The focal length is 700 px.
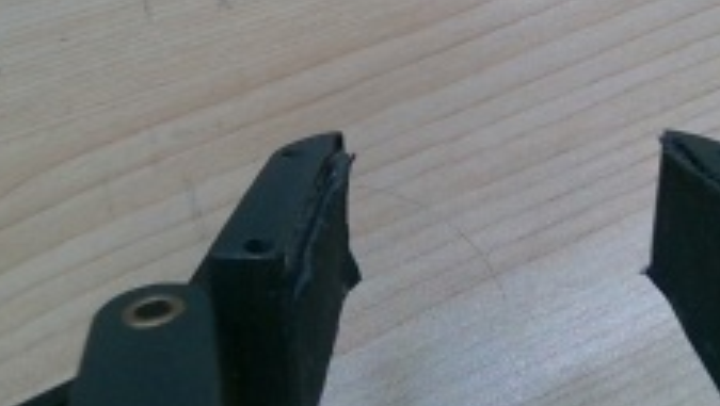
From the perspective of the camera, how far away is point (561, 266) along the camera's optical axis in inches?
5.89

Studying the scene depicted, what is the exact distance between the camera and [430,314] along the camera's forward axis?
0.488 ft

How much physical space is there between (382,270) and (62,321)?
0.231ft

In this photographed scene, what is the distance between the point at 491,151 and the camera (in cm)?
16.6

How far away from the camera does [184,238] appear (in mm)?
166

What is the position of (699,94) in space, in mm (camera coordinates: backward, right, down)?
(-166, 86, -27)

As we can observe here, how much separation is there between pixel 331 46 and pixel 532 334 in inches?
3.72

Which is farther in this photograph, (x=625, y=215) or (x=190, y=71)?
(x=190, y=71)

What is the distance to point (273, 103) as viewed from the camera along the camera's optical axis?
0.599 feet

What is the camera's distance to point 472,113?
0.17 meters

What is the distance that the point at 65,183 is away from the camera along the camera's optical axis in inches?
7.05

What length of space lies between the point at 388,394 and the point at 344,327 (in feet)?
0.06

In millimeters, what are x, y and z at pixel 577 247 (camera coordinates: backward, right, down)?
(-151, 48, 10)

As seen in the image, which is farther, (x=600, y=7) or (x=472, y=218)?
(x=600, y=7)

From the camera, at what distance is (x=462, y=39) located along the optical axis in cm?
18.5

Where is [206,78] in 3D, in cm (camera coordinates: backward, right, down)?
(-19.0, -4.1, -3.4)

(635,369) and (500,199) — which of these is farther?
(500,199)

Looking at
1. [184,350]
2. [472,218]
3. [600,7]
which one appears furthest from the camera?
[600,7]

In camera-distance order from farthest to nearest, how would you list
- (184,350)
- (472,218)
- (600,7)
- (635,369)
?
(600,7) > (472,218) > (635,369) > (184,350)

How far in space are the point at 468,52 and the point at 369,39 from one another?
0.091 ft

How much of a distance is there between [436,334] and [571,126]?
6.2cm

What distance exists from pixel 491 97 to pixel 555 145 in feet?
0.07

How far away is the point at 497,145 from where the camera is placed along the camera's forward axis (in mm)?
167
